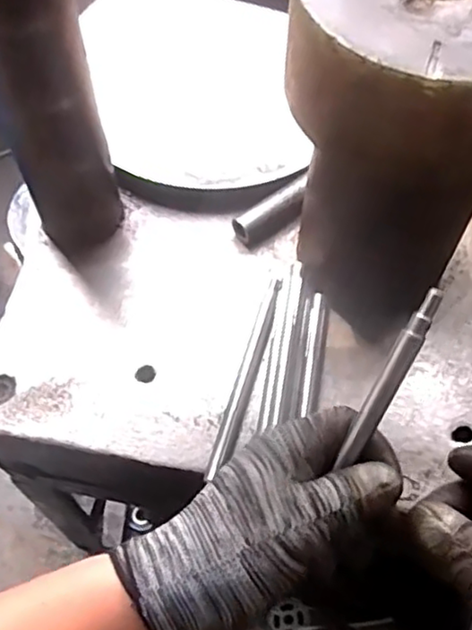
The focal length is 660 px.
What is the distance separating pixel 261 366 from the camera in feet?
1.535

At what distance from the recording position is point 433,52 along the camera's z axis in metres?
0.312

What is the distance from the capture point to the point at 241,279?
0.510m

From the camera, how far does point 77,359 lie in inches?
18.76

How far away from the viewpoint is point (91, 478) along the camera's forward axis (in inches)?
20.26

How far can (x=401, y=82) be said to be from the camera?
31.1cm

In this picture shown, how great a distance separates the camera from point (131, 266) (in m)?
0.521

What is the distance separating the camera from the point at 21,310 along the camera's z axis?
49.2cm

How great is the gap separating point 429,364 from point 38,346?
0.923 ft

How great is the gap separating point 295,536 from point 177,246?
0.954 feet

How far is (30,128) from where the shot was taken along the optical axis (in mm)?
439

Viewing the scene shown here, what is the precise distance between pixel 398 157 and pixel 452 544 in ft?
0.626

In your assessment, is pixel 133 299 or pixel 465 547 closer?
pixel 465 547

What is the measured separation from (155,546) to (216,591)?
0.037 m

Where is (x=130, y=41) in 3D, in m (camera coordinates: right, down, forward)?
(-0.097, -0.247, 0.639)

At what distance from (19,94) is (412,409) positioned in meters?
0.323

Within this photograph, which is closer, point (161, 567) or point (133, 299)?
point (161, 567)

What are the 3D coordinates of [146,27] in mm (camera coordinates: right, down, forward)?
(-82, -260, 641)

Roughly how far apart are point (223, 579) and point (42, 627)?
0.085 metres

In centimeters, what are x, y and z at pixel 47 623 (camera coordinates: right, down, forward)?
(-8.6, 14.1, 28.9)
